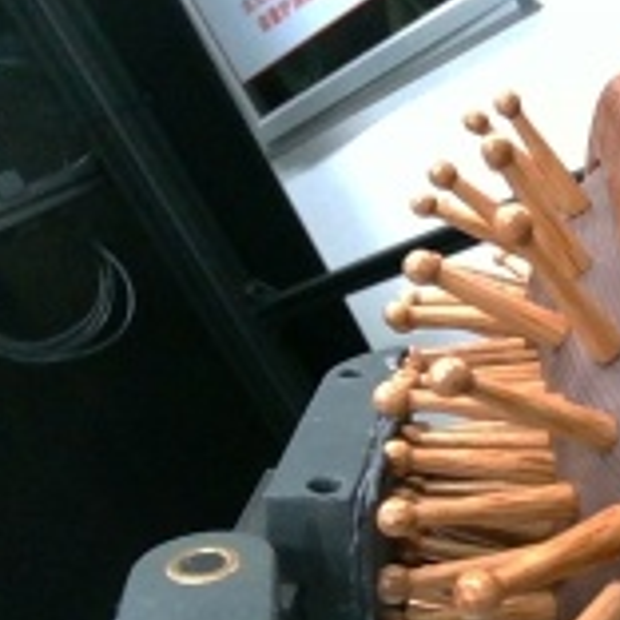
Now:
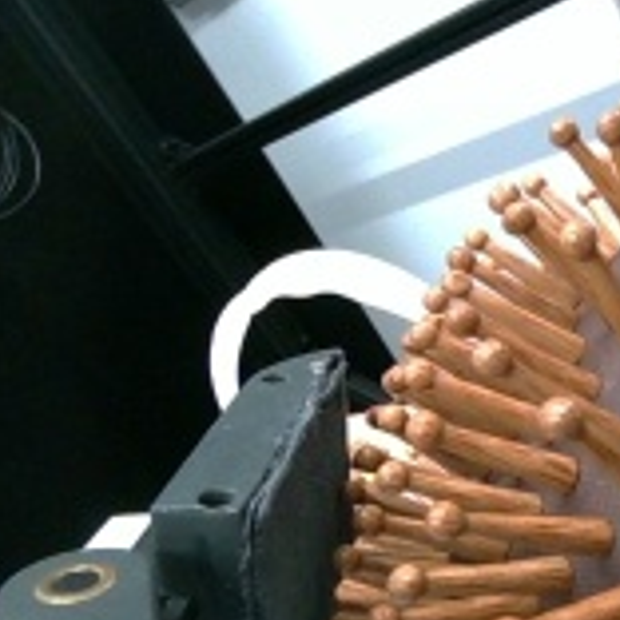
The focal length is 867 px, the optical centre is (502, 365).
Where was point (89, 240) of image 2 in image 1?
[170, 375]
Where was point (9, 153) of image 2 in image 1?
[105, 290]
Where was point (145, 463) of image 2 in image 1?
hidden
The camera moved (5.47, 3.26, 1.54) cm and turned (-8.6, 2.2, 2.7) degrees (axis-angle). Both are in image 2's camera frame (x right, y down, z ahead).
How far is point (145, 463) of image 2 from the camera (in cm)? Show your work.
In image 1: hidden, so can't triangulate
Depth by eye ≈ 145.3 cm
